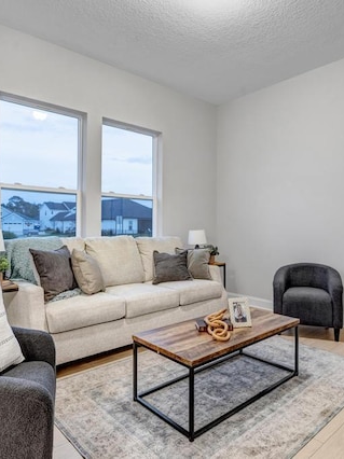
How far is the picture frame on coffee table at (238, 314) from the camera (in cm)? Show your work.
Endpoints: (239, 297), (239, 327)
Actual span: about 21.7 cm
Span in pixels = 327 - 297 = 30 px
Focal length: about 320 px
Depth = focal length * actual span / span in pixels = 320 * 21.7 / 30 = 231.5 cm
